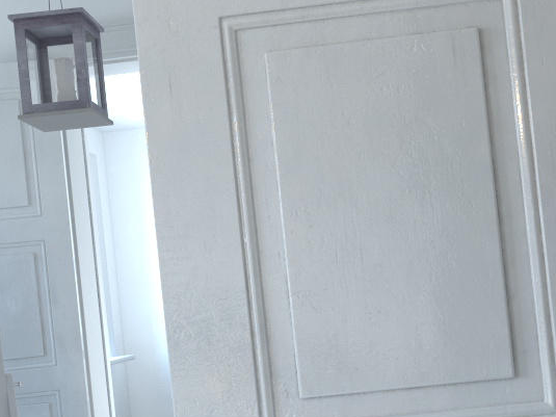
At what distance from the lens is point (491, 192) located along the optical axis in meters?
1.27

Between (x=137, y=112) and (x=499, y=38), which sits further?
(x=137, y=112)

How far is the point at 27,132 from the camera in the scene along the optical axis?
15.0 ft

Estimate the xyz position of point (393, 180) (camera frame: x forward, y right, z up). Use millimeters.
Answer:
(1289, 162, 39)

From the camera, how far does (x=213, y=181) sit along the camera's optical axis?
133cm

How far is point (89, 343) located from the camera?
459cm

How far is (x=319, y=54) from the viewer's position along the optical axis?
4.33 feet

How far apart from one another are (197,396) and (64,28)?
189 centimetres

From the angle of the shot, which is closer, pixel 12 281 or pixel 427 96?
pixel 427 96

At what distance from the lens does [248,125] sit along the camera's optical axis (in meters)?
1.34

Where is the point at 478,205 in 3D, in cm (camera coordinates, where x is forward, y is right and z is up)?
(127, 28, 0)

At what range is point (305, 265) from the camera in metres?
1.30

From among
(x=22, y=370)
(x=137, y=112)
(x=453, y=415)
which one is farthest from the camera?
(x=137, y=112)

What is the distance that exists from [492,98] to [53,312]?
3544mm

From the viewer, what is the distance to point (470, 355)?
1252 millimetres

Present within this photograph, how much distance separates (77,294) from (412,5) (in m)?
3.47

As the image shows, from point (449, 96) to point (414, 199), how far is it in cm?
15

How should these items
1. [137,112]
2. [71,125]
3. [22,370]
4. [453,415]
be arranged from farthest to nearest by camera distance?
[137,112], [22,370], [71,125], [453,415]

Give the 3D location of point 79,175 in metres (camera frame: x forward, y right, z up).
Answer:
(4.76, -0.99, 0.16)

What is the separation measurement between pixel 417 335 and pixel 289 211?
250mm

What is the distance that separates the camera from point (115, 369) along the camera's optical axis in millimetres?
8339

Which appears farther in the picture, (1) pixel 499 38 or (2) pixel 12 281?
(2) pixel 12 281

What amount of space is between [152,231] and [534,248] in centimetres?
758
